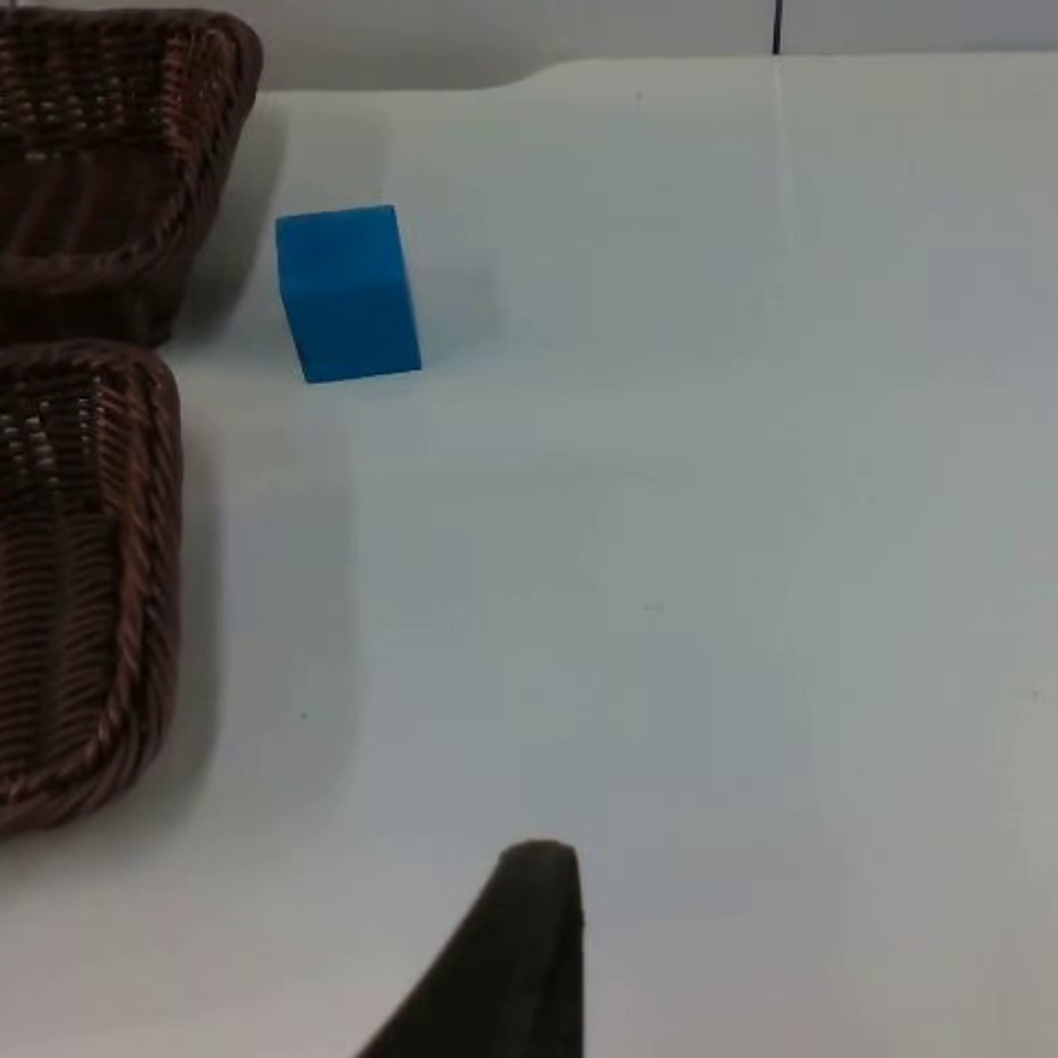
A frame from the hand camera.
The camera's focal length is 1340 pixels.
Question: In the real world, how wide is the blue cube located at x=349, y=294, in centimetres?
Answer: 4.8 centimetres

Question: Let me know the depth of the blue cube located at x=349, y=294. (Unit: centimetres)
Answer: 53.0 centimetres

